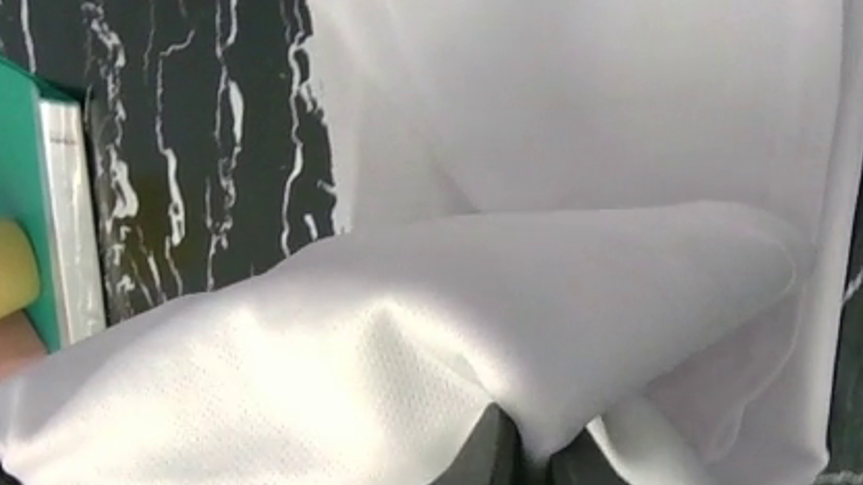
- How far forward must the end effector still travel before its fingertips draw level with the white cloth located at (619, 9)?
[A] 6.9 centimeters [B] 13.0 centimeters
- B
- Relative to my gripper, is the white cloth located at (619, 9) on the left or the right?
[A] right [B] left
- A
